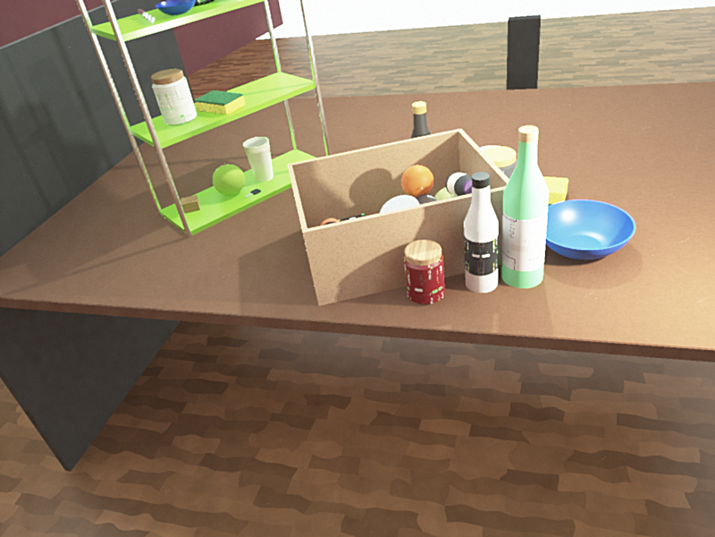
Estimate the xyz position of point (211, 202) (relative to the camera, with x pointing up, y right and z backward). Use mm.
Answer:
(173, -384, -1518)

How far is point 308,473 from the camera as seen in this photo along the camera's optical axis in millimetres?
1601

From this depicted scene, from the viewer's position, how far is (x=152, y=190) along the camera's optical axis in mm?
1479

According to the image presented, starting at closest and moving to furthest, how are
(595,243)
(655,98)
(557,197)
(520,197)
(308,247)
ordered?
(520,197) < (308,247) < (595,243) < (557,197) < (655,98)

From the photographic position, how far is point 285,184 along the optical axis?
154.6 centimetres

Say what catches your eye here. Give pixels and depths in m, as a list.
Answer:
- bottle (481, 238): 1.023 m
- jar (424, 272): 1.036 m
- bowl (175, 9): 1.211 m

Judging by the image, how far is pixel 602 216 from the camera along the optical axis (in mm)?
1191

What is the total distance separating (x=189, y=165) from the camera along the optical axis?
5.798ft

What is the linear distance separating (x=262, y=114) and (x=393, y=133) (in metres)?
0.553

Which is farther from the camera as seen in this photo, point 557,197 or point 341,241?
point 557,197

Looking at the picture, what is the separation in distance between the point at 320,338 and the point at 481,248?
1108 millimetres

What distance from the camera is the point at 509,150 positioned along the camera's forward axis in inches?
48.61

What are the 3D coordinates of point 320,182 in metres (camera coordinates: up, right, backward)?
(0.194, -0.084, -1.301)

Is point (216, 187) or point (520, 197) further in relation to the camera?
point (216, 187)

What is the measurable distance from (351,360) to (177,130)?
0.960 m

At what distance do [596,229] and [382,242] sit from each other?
0.465 m

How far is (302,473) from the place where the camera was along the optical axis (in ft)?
5.270

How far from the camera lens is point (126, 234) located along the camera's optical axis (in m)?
1.465
